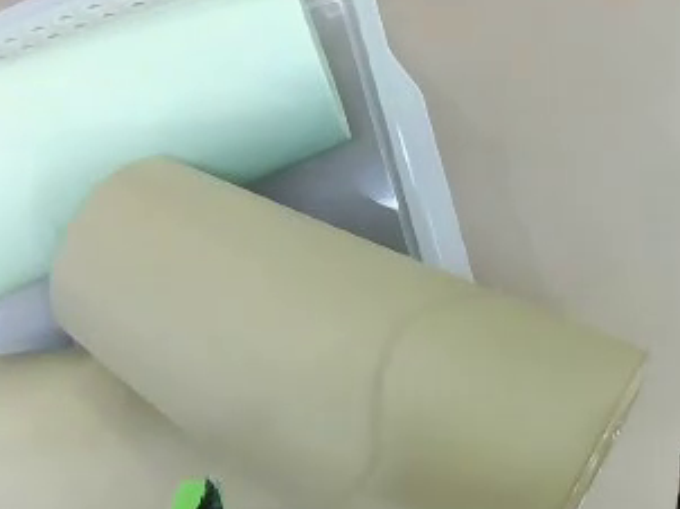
How much farther the spot at pixel (676, 176) is than the spot at pixel (354, 485) from the camera: 11.6 cm.
How much farther the spot at pixel (82, 172) is than the spot at pixel (163, 257) from the camera: 3.8 cm.
The photo places the spot at pixel (399, 345) at a depth of 19.1 cm.
The estimated depth of the spot at pixel (532, 399) from the camera is 17.6 cm.
Looking through the camera, the spot at pixel (471, 314) is about 19.4 cm away.
